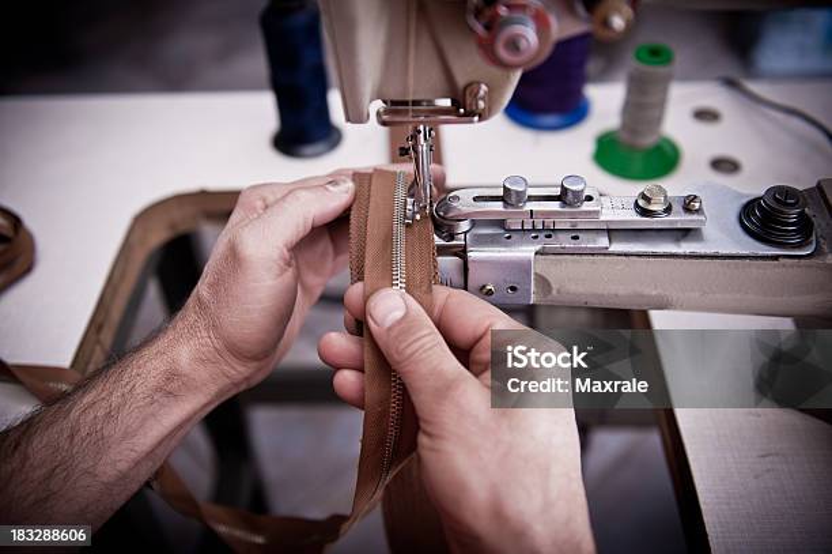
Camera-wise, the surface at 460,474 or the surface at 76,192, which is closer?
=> the surface at 460,474
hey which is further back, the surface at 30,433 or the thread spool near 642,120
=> the thread spool near 642,120
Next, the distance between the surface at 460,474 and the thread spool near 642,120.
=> 35.0 cm
